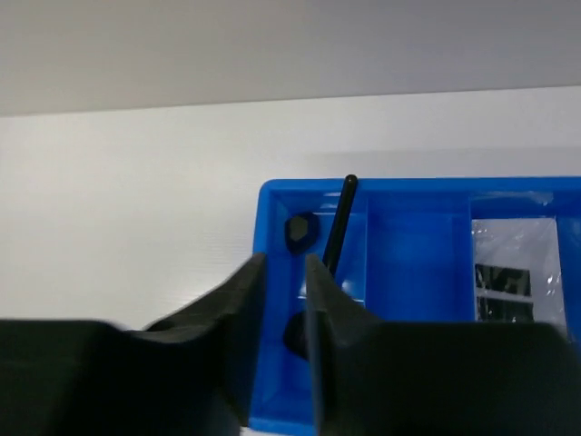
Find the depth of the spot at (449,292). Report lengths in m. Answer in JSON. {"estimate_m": 0.332}
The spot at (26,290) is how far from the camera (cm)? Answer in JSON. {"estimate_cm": 43.8}
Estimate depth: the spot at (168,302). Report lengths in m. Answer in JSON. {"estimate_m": 0.394}
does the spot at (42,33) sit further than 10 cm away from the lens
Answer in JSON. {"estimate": true}
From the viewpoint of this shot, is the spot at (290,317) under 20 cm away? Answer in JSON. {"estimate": false}
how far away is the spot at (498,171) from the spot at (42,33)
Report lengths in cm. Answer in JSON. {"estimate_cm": 45.5}
